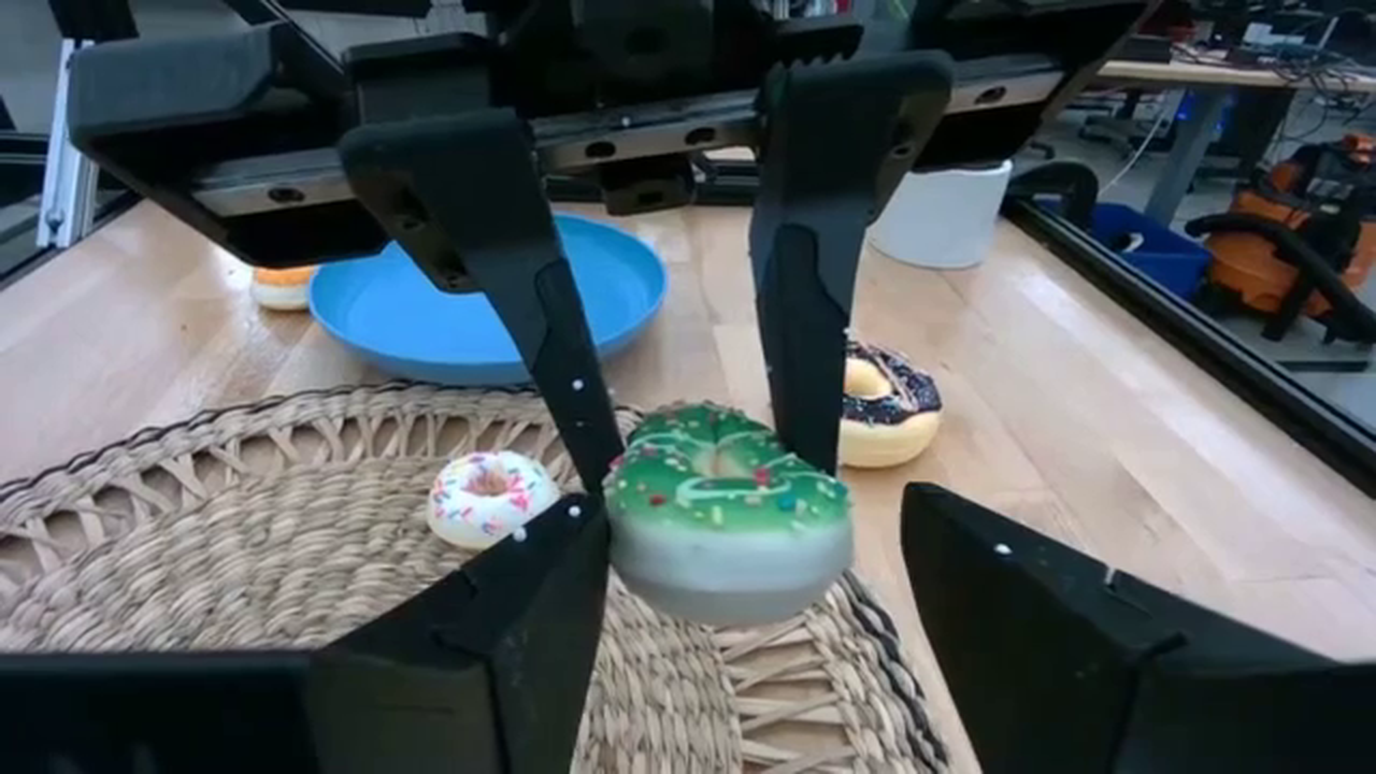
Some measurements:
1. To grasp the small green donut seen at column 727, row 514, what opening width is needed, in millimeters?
36 mm.
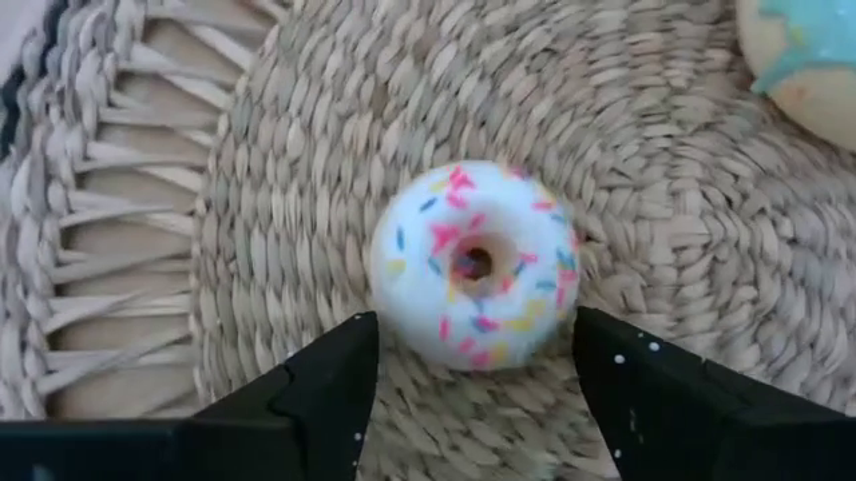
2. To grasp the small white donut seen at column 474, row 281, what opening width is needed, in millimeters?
45 mm.
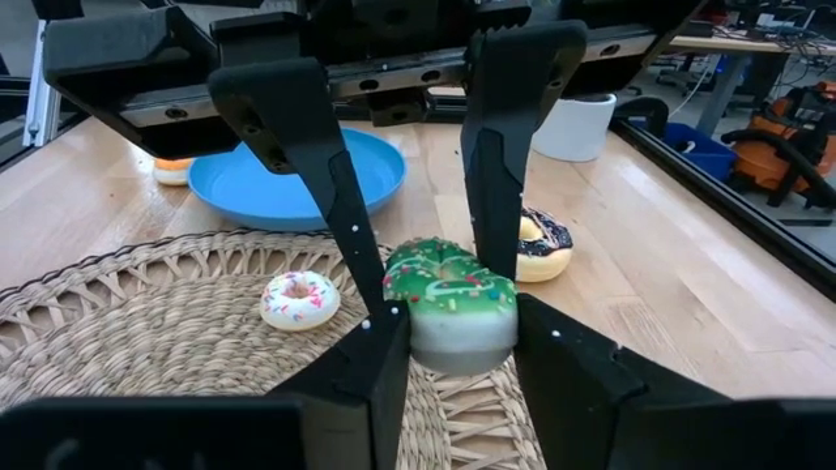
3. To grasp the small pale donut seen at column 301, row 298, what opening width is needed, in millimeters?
46 mm.
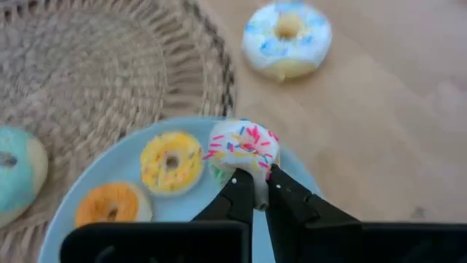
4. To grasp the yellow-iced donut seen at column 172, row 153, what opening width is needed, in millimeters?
47 mm.
